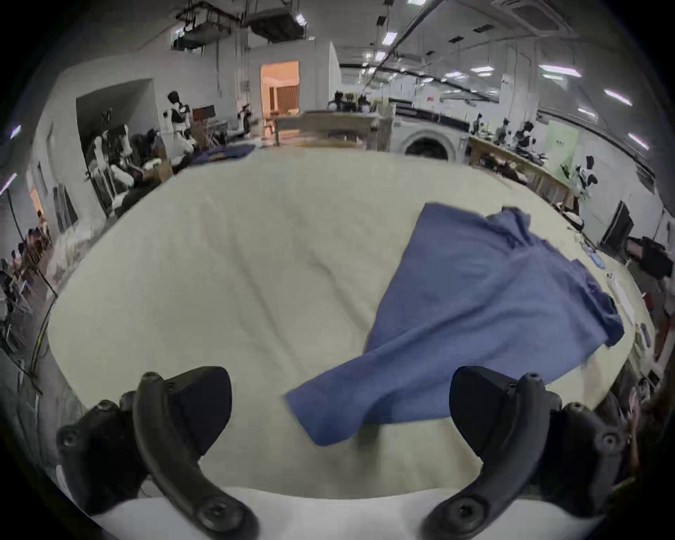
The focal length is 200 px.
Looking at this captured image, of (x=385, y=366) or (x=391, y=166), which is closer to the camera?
(x=385, y=366)

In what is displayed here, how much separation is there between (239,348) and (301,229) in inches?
7.91

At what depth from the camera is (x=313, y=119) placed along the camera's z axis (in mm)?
1132

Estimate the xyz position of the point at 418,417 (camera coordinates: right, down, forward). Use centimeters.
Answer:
(6.8, 12.5, 13.1)

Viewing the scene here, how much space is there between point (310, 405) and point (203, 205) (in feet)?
1.46

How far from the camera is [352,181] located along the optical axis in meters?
0.47

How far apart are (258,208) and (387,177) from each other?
0.37 m

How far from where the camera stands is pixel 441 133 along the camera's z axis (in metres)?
1.05

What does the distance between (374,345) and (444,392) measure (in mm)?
82

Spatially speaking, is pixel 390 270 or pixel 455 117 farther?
pixel 455 117

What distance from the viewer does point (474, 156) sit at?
1.16 m

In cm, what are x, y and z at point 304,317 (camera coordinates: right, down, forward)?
(-3.4, 4.8, 19.8)

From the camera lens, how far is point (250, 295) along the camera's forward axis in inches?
8.40

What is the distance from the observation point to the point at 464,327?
18.7cm

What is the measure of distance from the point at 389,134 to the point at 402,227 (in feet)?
3.97

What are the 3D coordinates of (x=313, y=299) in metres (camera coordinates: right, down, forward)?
(-0.026, 0.031, 0.214)

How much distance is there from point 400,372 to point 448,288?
12.5 cm

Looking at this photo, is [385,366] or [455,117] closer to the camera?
[385,366]

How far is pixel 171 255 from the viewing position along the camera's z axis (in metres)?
0.25

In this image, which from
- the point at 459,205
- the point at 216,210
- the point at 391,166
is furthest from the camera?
the point at 391,166

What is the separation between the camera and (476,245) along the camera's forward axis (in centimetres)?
28.7

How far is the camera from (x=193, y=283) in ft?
0.72

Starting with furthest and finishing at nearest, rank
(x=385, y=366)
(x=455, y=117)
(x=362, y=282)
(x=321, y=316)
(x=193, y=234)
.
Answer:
(x=455, y=117)
(x=193, y=234)
(x=362, y=282)
(x=321, y=316)
(x=385, y=366)
